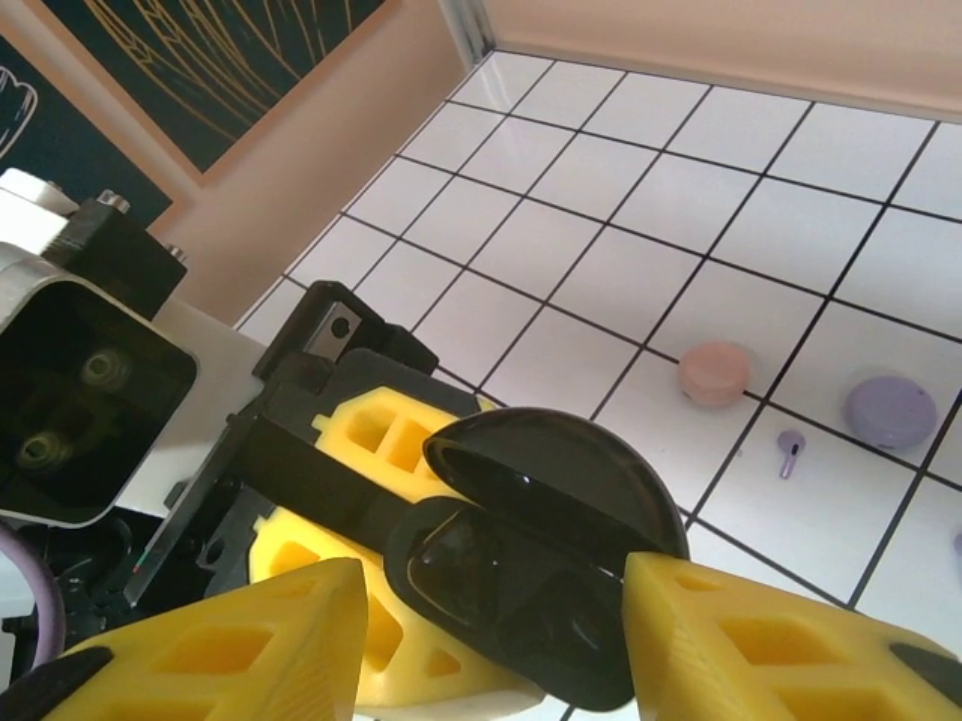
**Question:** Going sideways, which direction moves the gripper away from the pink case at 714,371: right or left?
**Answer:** left

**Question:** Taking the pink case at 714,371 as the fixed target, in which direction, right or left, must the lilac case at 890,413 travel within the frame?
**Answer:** left

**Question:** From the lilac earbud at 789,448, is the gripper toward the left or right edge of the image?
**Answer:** left

